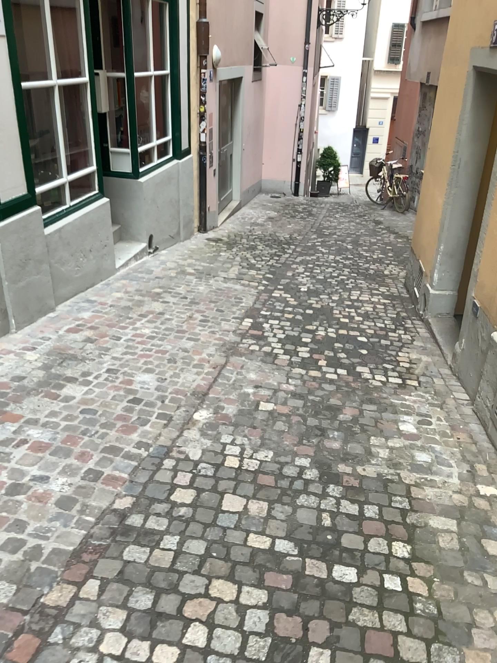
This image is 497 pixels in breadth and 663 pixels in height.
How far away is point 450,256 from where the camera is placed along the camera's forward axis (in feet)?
15.3

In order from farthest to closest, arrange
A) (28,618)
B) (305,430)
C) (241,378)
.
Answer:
(241,378)
(305,430)
(28,618)

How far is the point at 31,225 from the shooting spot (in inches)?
156

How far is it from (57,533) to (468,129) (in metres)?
3.96

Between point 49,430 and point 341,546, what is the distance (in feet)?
5.10

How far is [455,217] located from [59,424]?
345 cm

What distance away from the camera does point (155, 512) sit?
2.32m

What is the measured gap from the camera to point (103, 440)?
2793 mm

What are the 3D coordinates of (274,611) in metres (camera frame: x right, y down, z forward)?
(0.09, 0.97, 1.87)

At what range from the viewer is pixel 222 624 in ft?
5.89

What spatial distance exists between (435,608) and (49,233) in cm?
365

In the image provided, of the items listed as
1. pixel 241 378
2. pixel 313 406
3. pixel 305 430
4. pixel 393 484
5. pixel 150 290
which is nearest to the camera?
pixel 393 484

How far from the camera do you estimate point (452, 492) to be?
2580 mm

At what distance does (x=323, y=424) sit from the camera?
311 cm

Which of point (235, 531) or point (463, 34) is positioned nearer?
point (235, 531)

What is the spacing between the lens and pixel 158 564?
80.8 inches

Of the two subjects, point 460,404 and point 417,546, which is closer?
point 417,546

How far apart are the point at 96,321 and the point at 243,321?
1.15 meters

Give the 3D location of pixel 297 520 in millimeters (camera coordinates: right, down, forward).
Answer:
(213, 832, 2338)

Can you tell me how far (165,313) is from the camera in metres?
4.48

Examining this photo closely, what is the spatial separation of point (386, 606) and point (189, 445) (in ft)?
4.09

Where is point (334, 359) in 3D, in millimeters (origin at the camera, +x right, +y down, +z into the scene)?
(618, 255, 3939)
